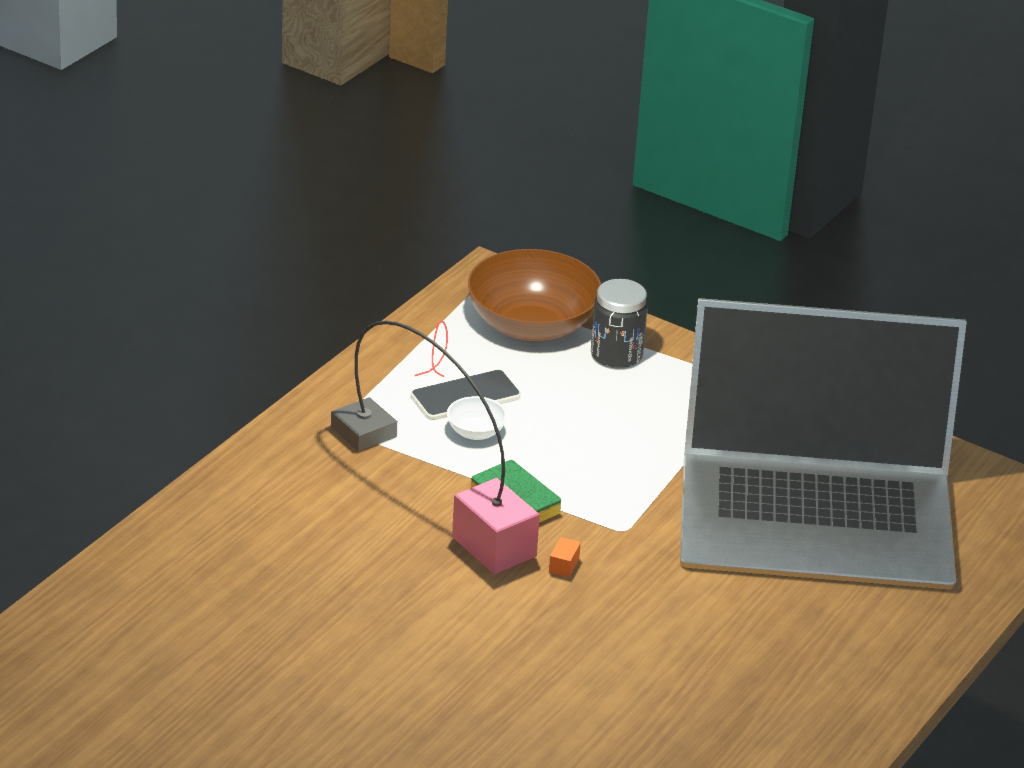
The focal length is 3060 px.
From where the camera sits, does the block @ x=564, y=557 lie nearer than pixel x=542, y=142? Yep.
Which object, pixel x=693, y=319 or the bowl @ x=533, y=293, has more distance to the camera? Pixel x=693, y=319.
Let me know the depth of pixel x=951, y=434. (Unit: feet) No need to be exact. Around 14 ft.
